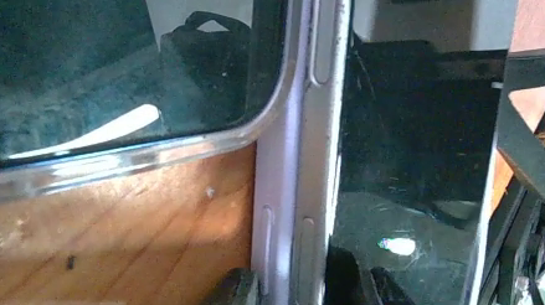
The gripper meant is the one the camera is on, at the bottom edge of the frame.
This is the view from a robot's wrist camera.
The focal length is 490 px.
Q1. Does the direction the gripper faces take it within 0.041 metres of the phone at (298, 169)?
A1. Yes.

